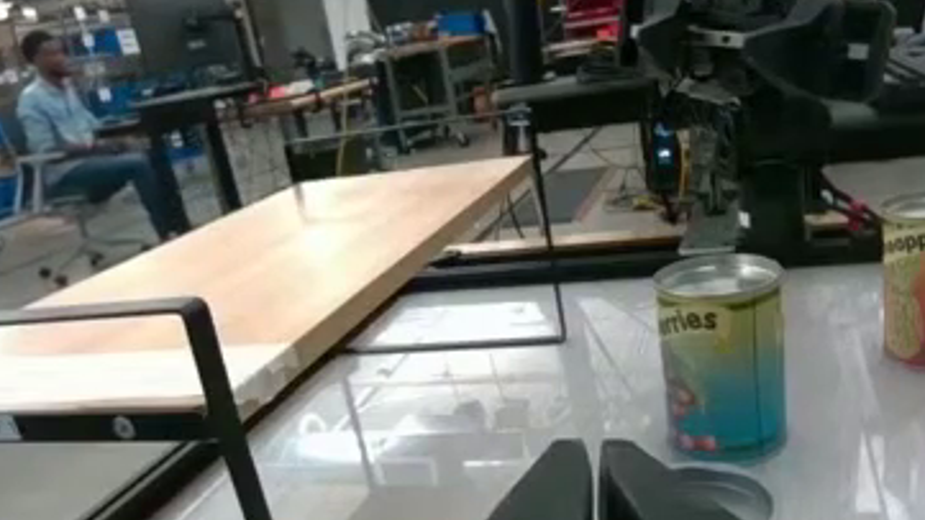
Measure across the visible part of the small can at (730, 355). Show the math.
Real size ≈ 6.2 cm
Edge pixels: (661, 360), (781, 353)
Size in the image = √((781 − 661)² + (360 − 353)²) = 120 px
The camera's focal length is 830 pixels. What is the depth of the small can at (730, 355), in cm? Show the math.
Depth = focal length × real size ÷ size in the image = 830 × 6.2 ÷ 120 = 42.9 cm
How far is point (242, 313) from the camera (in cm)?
33.9
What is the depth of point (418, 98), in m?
4.801
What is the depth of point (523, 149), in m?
1.220
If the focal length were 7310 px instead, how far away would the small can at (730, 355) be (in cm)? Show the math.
Depth = focal length × real size ÷ size in the image = 7310 × 6.2 ÷ 120 = 377.7 cm
